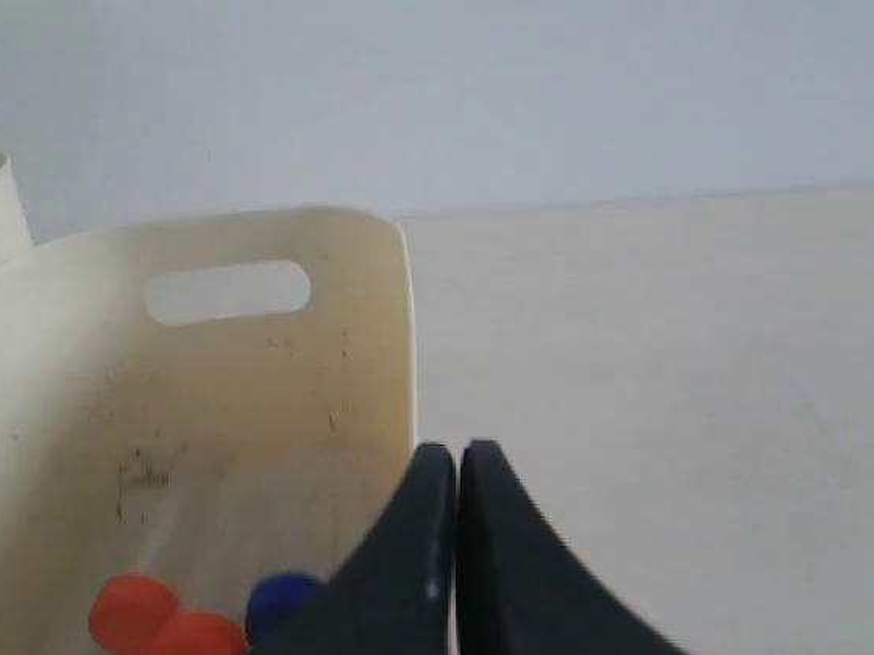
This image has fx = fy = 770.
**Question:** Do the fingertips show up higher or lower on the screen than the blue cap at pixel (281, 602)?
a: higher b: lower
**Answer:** a

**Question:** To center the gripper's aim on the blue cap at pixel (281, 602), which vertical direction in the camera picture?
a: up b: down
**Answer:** b

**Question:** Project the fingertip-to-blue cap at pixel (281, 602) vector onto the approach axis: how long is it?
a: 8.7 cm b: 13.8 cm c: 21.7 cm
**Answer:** b

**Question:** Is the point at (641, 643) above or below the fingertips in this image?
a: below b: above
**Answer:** a

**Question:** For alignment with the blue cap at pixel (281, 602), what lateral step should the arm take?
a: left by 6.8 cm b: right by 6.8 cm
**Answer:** a

